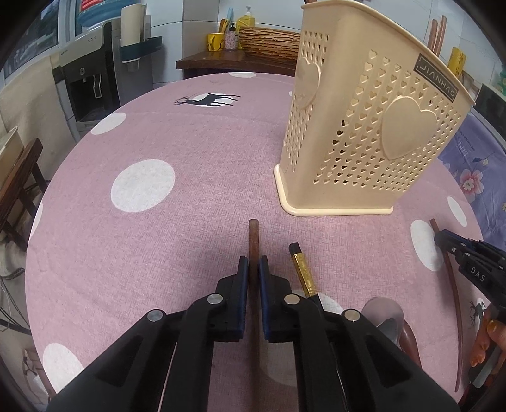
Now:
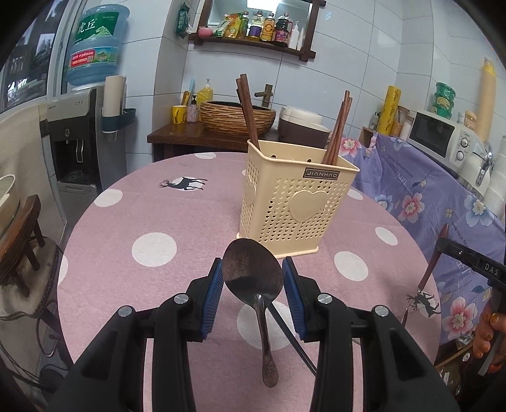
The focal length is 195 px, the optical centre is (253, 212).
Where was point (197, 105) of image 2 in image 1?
[236, 31]
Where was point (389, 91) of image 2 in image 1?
[454, 53]
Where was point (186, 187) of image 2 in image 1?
[210, 103]
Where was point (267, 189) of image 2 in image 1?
[349, 66]
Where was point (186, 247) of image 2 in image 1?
[190, 182]
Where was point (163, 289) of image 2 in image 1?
[138, 253]
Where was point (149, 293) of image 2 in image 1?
[118, 258]
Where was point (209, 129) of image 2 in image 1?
[251, 54]
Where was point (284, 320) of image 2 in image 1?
hidden
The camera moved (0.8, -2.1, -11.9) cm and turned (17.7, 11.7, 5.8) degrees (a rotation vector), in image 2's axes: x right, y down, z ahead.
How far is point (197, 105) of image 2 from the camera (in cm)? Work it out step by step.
Same point in image 1: (236, 31)
Lens distortion: too large to triangulate
Depth by eye: about 95.6 cm
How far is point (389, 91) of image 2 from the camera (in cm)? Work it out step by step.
Same point in image 1: (454, 53)
Lens distortion: too large to triangulate
Depth by eye: about 83.8 cm
